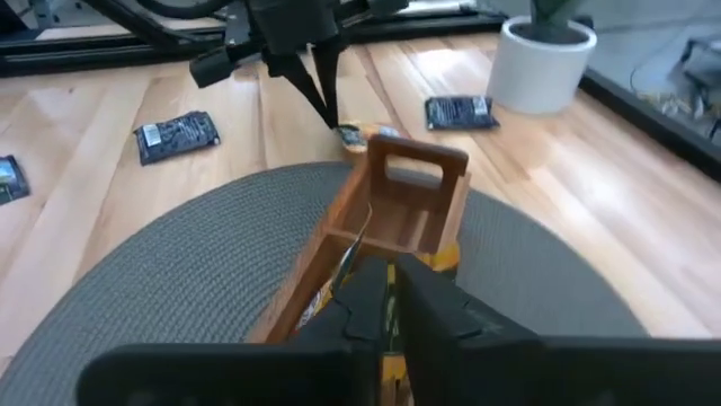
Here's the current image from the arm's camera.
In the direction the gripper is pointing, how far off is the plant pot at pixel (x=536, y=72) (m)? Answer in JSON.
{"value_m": 0.294}
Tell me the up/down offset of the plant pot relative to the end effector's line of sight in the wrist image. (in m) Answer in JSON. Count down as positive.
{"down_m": -0.052}
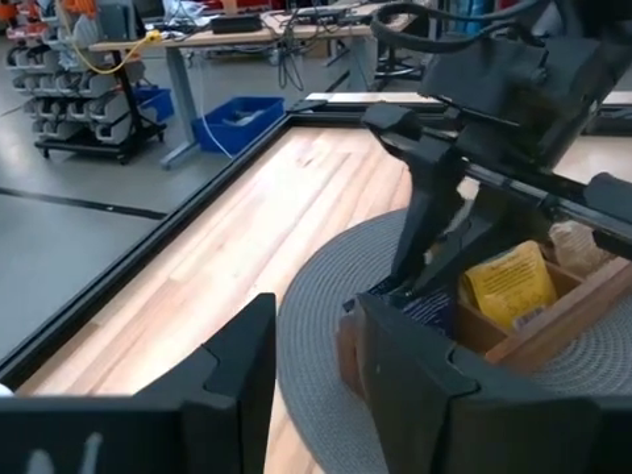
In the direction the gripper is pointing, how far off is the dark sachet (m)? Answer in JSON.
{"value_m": 0.140}
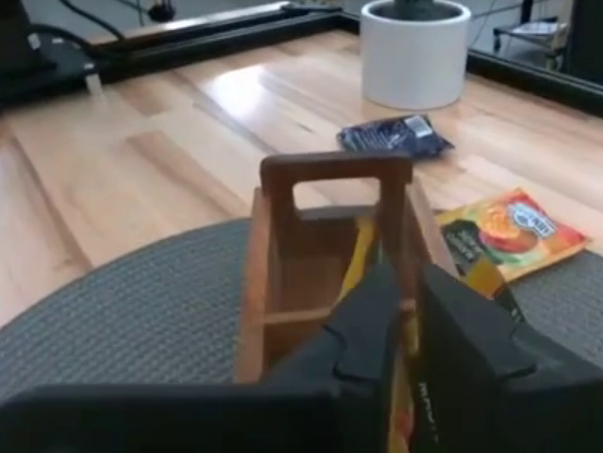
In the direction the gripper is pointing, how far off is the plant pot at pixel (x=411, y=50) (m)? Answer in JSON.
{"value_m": 0.318}
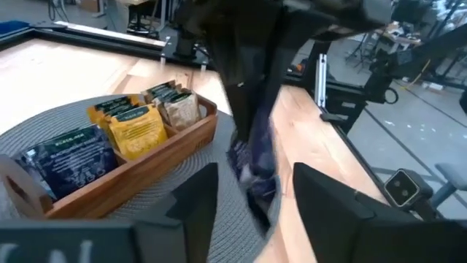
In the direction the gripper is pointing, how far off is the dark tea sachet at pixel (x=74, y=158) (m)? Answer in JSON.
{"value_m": 0.102}
